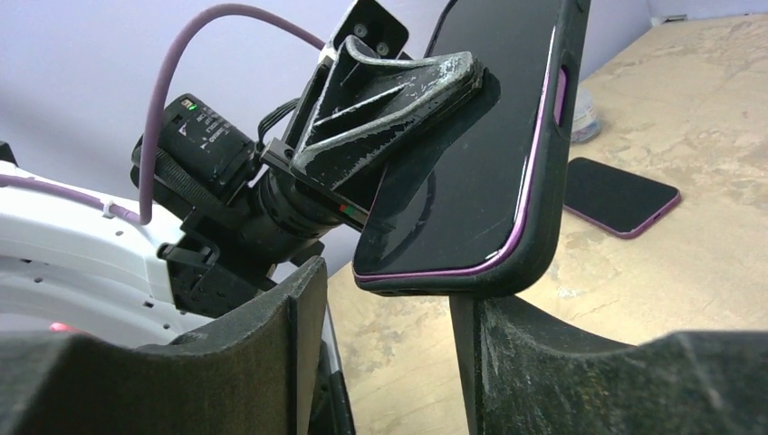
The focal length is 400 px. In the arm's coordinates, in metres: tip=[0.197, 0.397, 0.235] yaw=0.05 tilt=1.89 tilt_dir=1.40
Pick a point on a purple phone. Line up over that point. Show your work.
Purple phone: pixel (614, 198)
Spot straight below the gripper: (387, 264)
Error right in the picture ≈ 0.143 m
Error up in the picture ≈ 0.243 m
Picture right, in the arm's axes = (cos(yaw), sin(yaw)) = (cos(0.05), sin(0.05)) = (0.999, 0.050)
Picture up, in the arm's axes = (-sin(yaw), cos(yaw)) = (-0.050, 0.999)
Move = error right * picture right + error up * picture up = 0.143 * (0.999, 0.050) + 0.243 * (-0.050, 0.999) = (0.131, 0.250) m
Target = tip + move = (0.197, 0.397) + (0.131, 0.250) = (0.328, 0.647) m
Distance to move = sqrt(0.131^2 + 0.250^2) = 0.282 m
Lined up before moving (within 0.02 m)? 0.282 >= 0.02, so no
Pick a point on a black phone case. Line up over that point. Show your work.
Black phone case: pixel (521, 269)
Spot straight below the gripper: (387, 264)
Error right in the picture ≈ 0.044 m
Error up in the picture ≈ -0.054 m
Picture right, in the arm's axes = (cos(yaw), sin(yaw)) = (cos(0.05), sin(0.05)) = (0.999, 0.050)
Picture up, in the arm's axes = (-sin(yaw), cos(yaw)) = (-0.050, 0.999)
Move = error right * picture right + error up * picture up = 0.044 * (0.999, 0.050) + (-0.054) * (-0.050, 0.999) = (0.047, -0.052) m
Target = tip + move = (0.197, 0.397) + (0.047, -0.052) = (0.244, 0.345) m
Distance to move = sqrt(0.047^2 + (-0.052)^2) = 0.070 m
Lined up before moving (within 0.02 m)? 0.070 >= 0.02, so no
